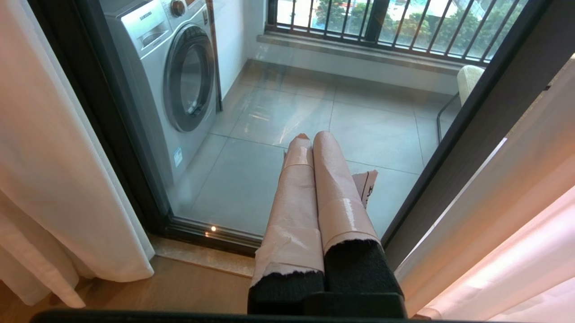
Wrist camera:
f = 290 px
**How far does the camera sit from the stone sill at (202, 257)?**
1249 mm.

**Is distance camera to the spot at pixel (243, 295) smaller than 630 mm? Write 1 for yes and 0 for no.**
0

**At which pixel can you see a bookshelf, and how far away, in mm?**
I can't answer that: there isn't a bookshelf in the photo.

